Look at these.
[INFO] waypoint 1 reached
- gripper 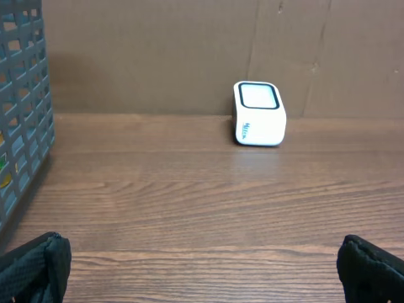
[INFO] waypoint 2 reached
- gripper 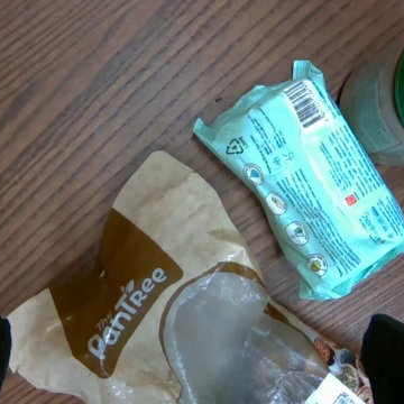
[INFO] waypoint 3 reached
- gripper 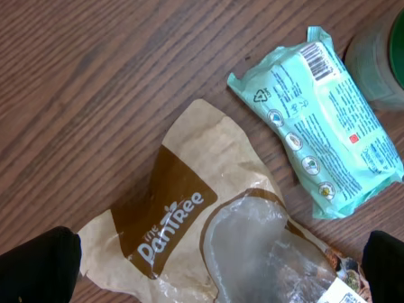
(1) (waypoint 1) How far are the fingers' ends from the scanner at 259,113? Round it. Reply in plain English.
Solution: The gap between the jaw tips and the scanner at 259,113 is about 42 cm.
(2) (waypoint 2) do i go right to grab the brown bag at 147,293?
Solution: no
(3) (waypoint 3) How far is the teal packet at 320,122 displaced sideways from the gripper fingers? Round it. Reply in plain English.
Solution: The left/right displacement of the teal packet at 320,122 relative to the tool tip is 7 cm right.
